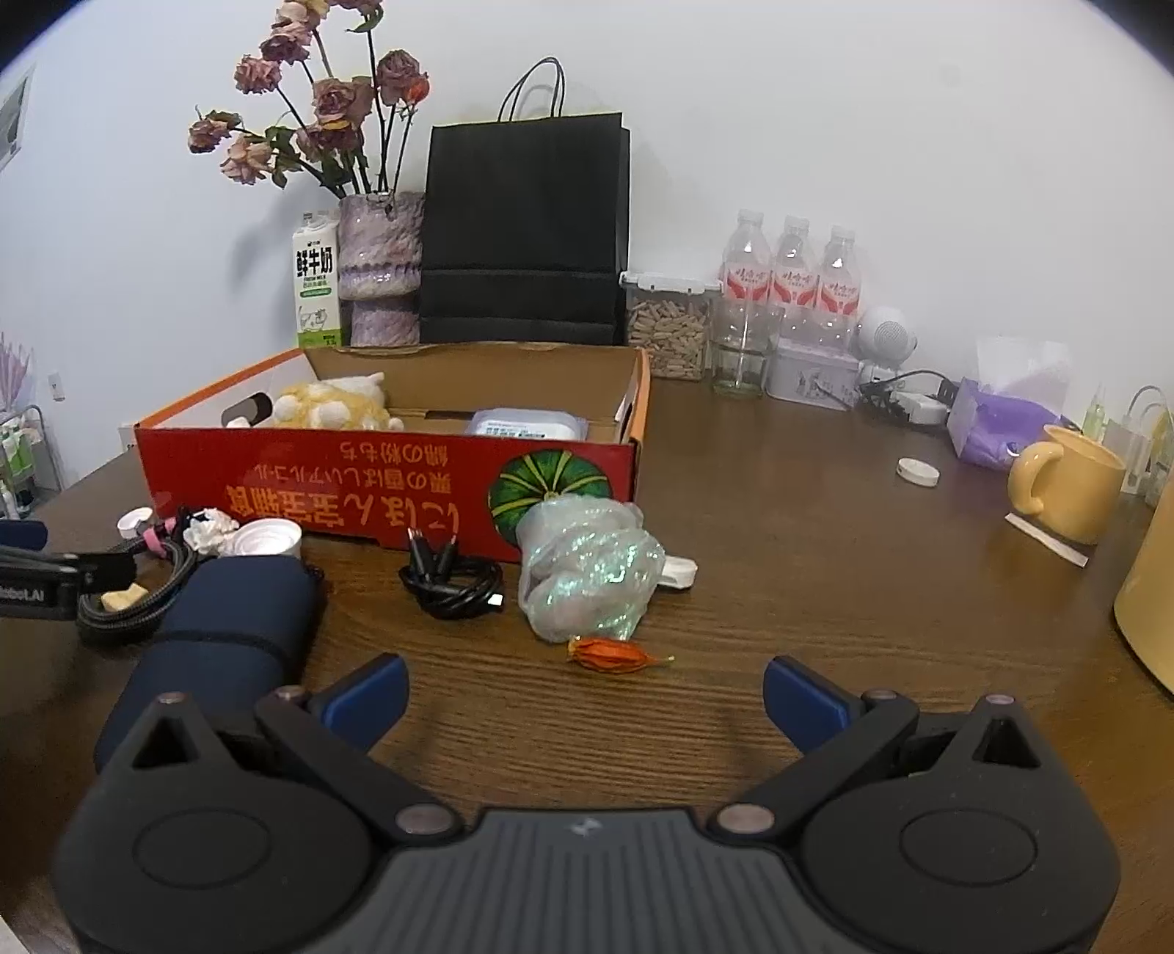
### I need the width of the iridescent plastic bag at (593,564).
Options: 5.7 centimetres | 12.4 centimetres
5.7 centimetres

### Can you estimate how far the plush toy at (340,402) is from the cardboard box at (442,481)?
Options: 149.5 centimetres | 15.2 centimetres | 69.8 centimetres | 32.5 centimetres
15.2 centimetres

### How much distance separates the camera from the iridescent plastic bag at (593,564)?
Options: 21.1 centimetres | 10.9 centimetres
21.1 centimetres

